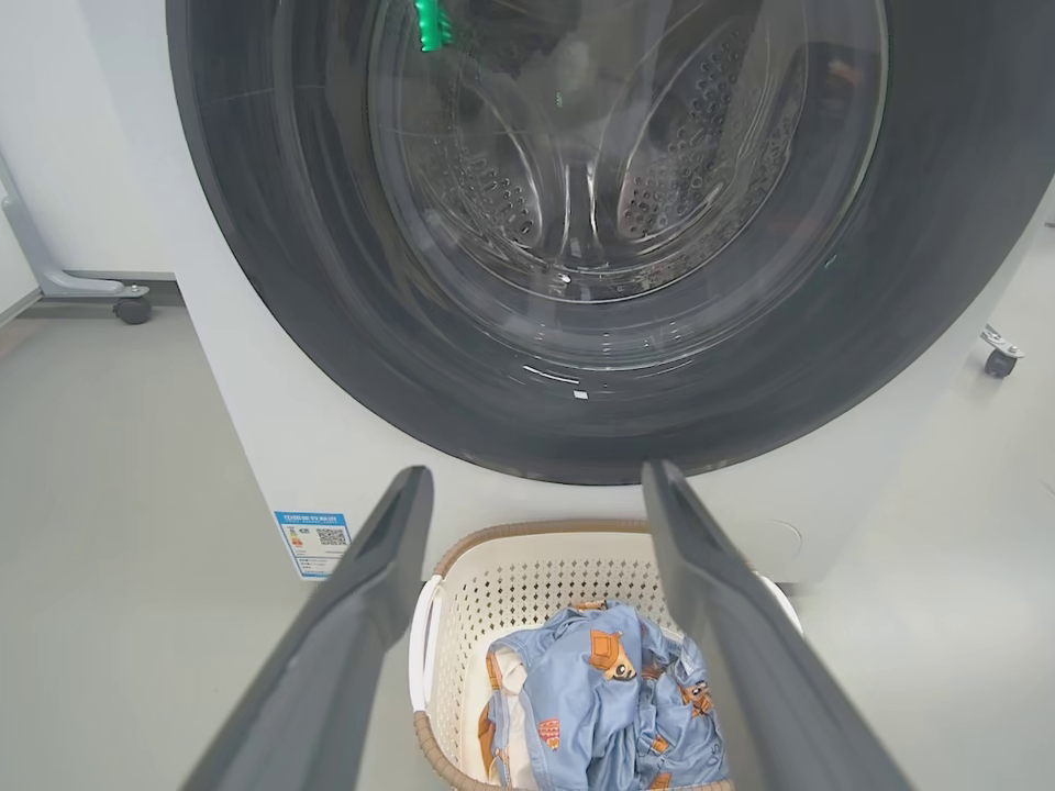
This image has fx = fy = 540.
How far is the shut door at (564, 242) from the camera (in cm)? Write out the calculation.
Actual span ≈ 46.5 cm
Endpoints: (228, 242), (1011, 242)
Span in the image = 1011 - 228 = 783 px
Depth = focal length * actual span / span in the image = 540 * 46.5 / 783 = 32.1 cm
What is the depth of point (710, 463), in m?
0.420
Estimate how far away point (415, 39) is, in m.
0.293
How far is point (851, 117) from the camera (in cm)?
30.6
